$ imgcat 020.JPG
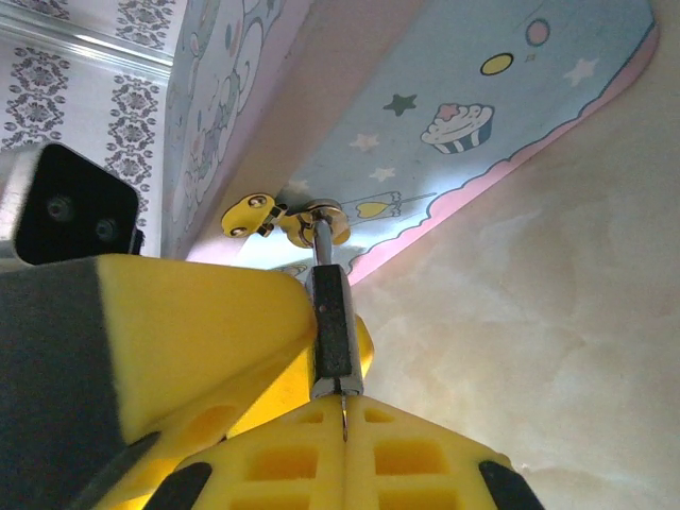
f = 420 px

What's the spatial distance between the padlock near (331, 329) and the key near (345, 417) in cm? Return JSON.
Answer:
{"result_cm": 2.2}
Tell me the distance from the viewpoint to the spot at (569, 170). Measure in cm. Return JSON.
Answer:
{"result_cm": 10.4}
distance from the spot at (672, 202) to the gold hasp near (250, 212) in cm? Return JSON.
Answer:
{"result_cm": 9.1}
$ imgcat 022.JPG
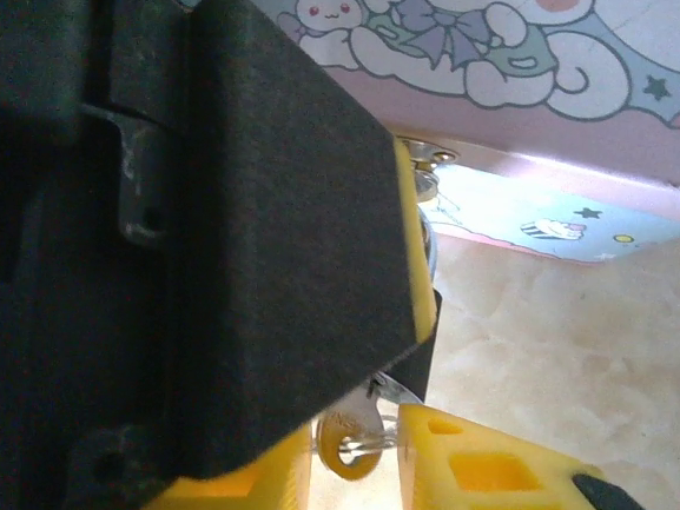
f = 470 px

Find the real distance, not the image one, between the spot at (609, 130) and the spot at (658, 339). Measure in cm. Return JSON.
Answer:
{"result_cm": 10.3}
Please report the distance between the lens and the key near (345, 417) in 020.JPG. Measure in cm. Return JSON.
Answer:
{"result_cm": 7.8}
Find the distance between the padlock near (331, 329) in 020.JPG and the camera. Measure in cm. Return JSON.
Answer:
{"result_cm": 9.6}
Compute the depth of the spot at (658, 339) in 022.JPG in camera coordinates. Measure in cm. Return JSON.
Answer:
{"result_cm": 15.8}
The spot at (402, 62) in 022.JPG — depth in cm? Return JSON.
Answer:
{"result_cm": 9.5}
